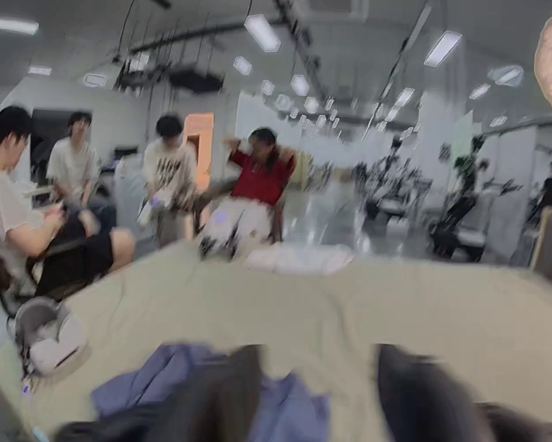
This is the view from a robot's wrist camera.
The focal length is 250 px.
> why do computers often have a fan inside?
it moves air over the hot parts so they don't overheat.
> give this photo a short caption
people hanging out in a robotics lab
> Camera distance of the point at (135, 143)?
6.66 meters
> Estimate how far the point at (211, 47) lies from the point at (438, 97) in the physical scene.
6.41 meters
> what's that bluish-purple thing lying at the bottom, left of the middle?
a crumpled piece of cloth
> What's the straight distance from the point at (283, 440) over to the point at (514, 301)?
0.97 meters
> I'd like the distance from the camera to the point at (517, 307).
0.57 meters
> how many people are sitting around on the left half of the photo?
there are four people.
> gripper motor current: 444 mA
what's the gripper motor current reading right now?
444 mA
